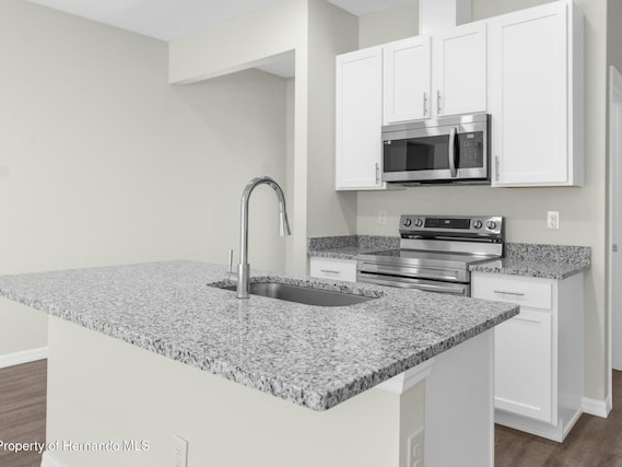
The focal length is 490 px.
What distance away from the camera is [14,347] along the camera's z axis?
367 cm

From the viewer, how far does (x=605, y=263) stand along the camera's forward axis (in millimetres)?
2875

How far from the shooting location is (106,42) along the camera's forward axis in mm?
4101

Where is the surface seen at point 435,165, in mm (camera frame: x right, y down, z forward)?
(786, -428, 3119)

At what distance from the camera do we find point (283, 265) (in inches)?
221

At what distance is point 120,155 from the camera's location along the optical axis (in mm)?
4227

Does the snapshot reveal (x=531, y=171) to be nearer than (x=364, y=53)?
Yes

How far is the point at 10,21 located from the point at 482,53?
331 centimetres

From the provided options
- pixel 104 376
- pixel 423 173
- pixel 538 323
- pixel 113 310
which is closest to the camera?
pixel 113 310

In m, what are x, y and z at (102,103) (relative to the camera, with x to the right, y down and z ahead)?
(-1.75, -1.09, 4.09)

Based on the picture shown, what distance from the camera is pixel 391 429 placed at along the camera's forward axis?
3.49ft

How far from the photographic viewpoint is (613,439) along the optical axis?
2619mm

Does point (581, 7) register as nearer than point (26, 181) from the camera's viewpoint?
Yes

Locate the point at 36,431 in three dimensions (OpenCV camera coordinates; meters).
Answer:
(-1.45, 1.04, 2.56)

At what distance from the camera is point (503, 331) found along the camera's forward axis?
2661mm

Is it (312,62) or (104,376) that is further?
(312,62)

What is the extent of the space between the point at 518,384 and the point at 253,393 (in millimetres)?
1861

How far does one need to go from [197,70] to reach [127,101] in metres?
0.67

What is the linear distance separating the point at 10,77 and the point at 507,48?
11.2 feet

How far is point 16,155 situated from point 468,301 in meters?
3.47

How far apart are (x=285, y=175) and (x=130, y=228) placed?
6.39ft

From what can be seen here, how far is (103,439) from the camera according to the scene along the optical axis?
1.81m

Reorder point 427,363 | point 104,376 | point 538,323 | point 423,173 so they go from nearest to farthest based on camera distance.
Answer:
point 427,363 < point 104,376 < point 538,323 < point 423,173
